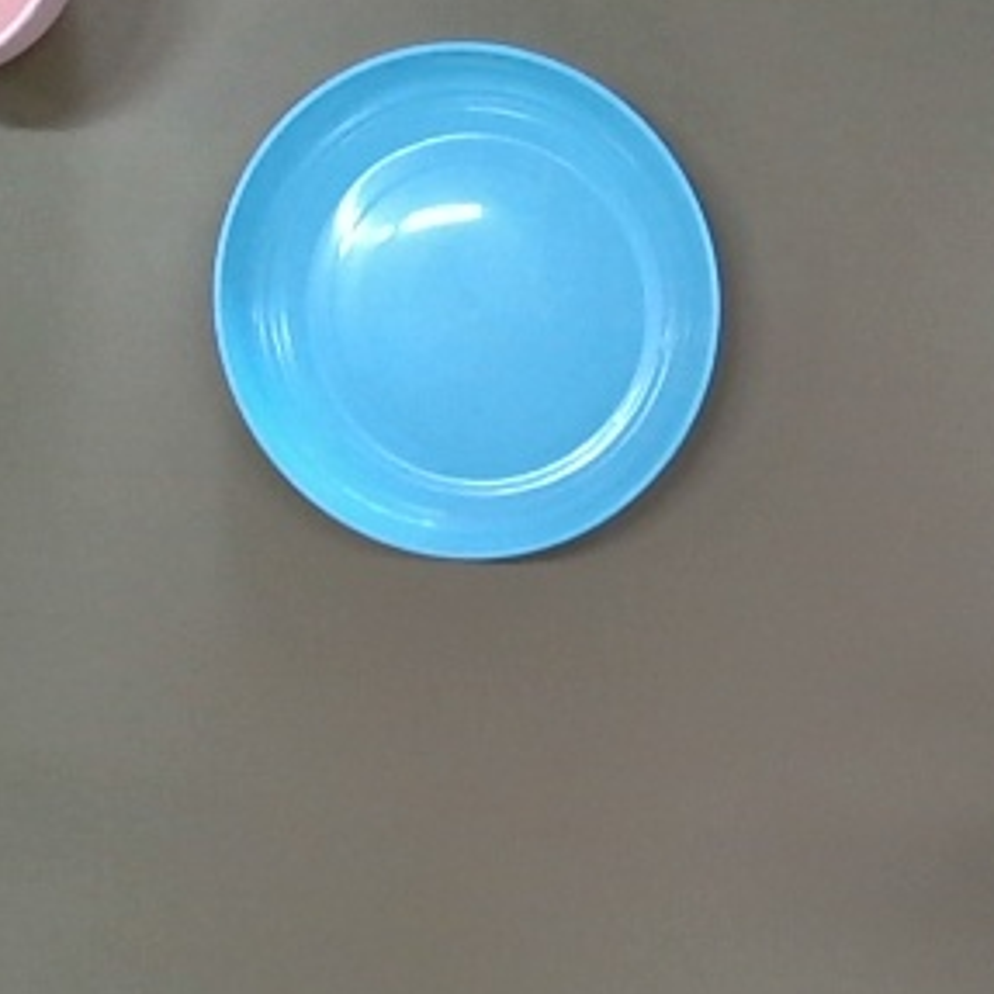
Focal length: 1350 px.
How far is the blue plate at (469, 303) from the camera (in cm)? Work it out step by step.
Actual size ≈ 20.1 cm
Edges: (467, 43), (467, 559)
Size in the image = 559 - 43 = 516 px
Depth = focal length * actual size / size in the image = 1350 * 20.1 / 516 = 52.6 cm
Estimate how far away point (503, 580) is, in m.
0.566
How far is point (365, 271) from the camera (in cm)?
54.1
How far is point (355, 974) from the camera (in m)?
0.598
